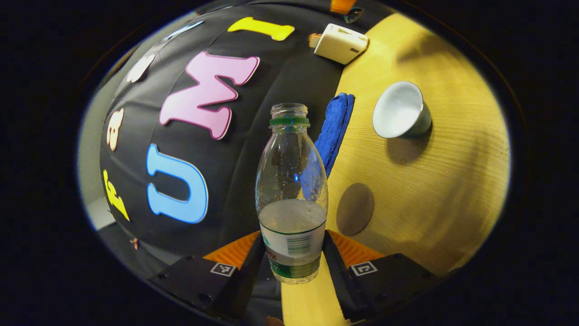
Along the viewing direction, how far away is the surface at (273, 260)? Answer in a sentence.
Relative to the camera, the surface at (273, 260) sits at a depth of 10.8 centimetres.
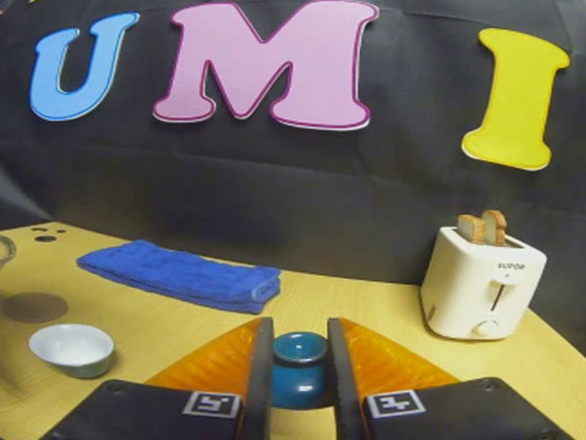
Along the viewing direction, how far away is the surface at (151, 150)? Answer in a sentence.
Relative to the camera, the surface at (151, 150) sits at a depth of 57.2 centimetres.
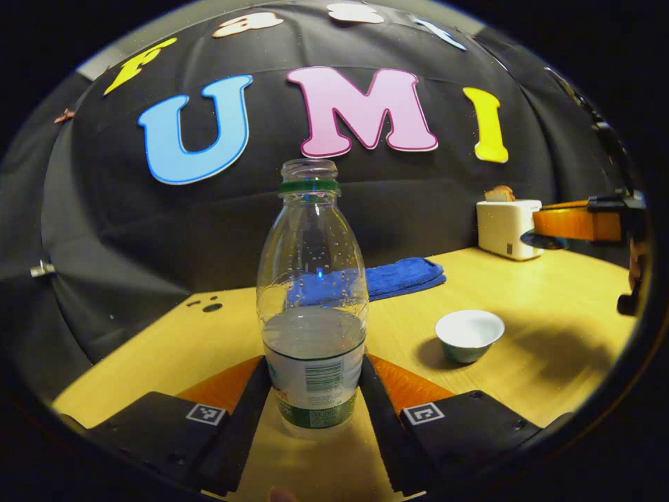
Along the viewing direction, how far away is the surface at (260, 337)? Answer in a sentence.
Relative to the camera, the surface at (260, 337) sits at a depth of 31.3 centimetres.
